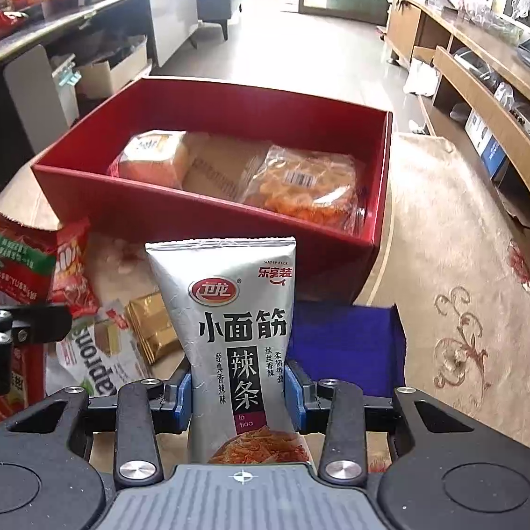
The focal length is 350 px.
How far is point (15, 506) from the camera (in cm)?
3.9
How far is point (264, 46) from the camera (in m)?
1.339
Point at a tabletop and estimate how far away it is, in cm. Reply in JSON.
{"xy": [454, 261], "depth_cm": 26.3}
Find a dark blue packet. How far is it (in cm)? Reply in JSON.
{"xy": [342, 345], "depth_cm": 21.9}
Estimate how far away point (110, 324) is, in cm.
22.4
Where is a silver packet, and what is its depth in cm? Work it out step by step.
Location: (230, 307)
Edges: (219, 239), (258, 428)
Apparent size = √((258 - 219)² + (428 - 239)²) = 193 px
Real size ≈ 7.6 cm
Depth = focal length · real size / apparent size = 350 · 7.6 / 193 = 13.8 cm
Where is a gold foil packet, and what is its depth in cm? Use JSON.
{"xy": [150, 324], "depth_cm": 23.1}
